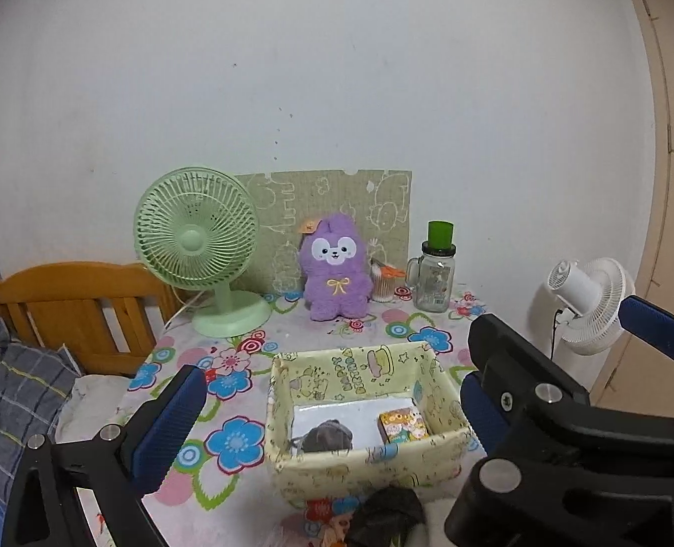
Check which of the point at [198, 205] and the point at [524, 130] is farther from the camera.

the point at [524, 130]

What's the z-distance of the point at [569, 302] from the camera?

647 millimeters

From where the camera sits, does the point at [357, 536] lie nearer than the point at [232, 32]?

yep

